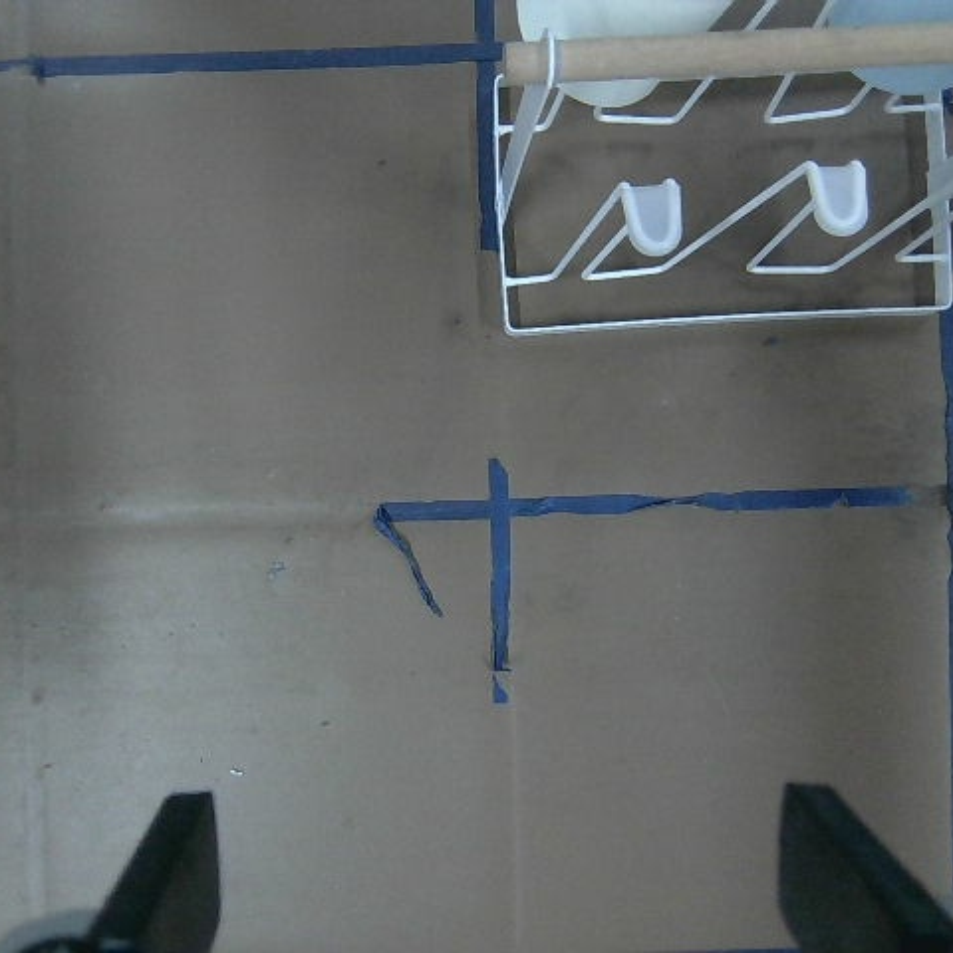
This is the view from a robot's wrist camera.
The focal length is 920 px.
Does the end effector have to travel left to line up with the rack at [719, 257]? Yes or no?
no

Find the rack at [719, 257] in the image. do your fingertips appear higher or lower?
The fingertips are lower in the image.

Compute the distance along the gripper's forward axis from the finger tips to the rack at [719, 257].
Around 338 millimetres forward.

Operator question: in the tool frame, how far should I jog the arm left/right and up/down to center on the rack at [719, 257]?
Shift 140 millimetres right and 136 millimetres up.

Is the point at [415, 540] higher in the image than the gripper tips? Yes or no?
Yes.

